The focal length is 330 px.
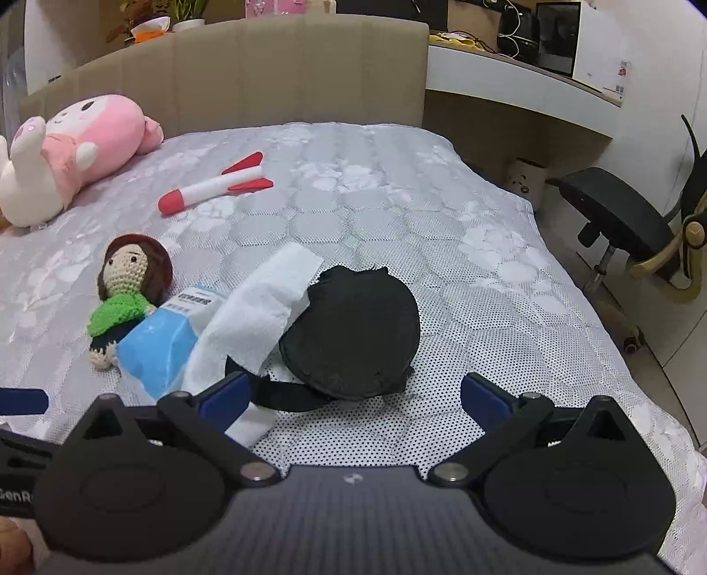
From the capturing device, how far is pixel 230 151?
599mm

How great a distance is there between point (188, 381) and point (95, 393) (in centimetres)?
11.8

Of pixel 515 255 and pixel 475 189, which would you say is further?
pixel 475 189

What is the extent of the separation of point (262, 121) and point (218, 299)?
76.2 centimetres

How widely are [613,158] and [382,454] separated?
1.45 m

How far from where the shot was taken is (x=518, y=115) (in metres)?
1.30

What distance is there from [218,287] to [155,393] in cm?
14.8

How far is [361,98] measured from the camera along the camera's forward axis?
30.29 inches

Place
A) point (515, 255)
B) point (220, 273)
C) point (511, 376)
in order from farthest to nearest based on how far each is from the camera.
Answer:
point (515, 255), point (220, 273), point (511, 376)

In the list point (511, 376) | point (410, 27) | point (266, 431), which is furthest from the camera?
point (410, 27)

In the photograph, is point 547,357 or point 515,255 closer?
point 547,357

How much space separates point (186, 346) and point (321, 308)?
96 millimetres

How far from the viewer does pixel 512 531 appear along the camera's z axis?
1.49 inches

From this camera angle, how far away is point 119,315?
0.21m

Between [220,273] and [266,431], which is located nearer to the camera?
[266,431]

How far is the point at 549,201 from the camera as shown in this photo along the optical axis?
55.51 inches

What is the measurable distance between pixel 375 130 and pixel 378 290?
24.91 inches

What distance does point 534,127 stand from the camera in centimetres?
134.5

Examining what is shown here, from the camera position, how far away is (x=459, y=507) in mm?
46

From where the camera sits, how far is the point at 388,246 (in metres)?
0.35

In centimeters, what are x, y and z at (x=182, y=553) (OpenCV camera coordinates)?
(-2.5, 3.7, 3.2)

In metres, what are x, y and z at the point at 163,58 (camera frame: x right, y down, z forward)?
(-0.531, -0.671, 0.607)

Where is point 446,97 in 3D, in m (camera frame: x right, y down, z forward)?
(0.404, -0.901, 1.220)
